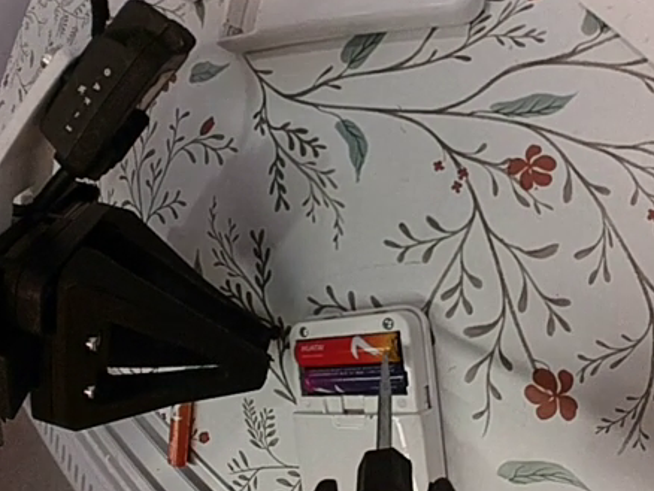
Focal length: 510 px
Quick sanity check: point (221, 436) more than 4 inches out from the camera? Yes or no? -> Yes
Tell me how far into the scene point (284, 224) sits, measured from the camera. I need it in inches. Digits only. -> 8.5
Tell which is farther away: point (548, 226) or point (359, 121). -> point (359, 121)
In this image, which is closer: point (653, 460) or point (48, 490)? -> point (653, 460)
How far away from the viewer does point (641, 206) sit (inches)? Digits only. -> 5.2
